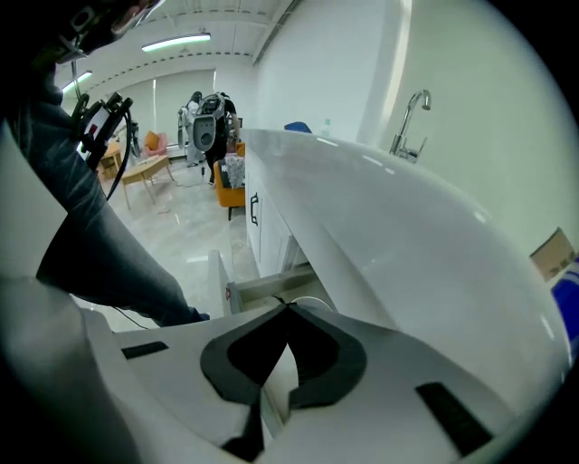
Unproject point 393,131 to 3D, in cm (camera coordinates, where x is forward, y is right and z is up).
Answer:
(46.8, 52.2, 52.6)

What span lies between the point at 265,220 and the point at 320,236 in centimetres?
27.9

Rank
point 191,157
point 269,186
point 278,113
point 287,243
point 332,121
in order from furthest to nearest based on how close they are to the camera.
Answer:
1. point 191,157
2. point 278,113
3. point 332,121
4. point 269,186
5. point 287,243

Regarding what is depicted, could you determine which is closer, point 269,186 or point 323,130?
point 269,186

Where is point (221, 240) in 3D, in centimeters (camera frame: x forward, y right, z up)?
(103.7, -56.0, -2.7)

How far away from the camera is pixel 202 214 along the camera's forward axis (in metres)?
1.230

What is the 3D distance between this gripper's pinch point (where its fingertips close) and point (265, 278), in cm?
14.4

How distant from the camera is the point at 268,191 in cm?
33.0

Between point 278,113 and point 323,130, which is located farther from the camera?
point 278,113

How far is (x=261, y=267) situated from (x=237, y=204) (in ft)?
2.491

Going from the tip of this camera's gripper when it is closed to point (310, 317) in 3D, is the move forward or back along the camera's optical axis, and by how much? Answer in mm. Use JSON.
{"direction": "back", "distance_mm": 26}

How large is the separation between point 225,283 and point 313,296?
0.188 meters

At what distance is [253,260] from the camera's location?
0.962 metres

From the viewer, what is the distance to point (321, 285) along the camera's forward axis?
0.301 m

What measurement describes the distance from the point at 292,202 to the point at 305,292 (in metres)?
0.197

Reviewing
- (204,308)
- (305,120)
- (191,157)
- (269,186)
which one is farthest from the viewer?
(191,157)

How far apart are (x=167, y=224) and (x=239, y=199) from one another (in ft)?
2.512

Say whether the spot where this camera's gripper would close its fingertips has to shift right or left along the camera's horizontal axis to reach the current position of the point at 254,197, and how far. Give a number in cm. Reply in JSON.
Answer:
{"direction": "left", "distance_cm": 12.3}

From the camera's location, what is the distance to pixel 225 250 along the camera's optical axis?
977 millimetres

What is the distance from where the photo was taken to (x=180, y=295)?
26.0cm

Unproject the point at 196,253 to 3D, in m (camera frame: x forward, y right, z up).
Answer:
(0.902, -0.702, -0.121)

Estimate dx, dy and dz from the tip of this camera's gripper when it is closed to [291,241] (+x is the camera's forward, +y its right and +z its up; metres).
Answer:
(0.138, 0.011, 0.045)

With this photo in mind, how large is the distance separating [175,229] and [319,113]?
1.494 m

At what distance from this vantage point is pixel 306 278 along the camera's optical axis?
28.2 centimetres

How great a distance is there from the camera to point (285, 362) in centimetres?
18.9

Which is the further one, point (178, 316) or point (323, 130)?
point (323, 130)

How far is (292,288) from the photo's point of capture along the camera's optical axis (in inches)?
11.33
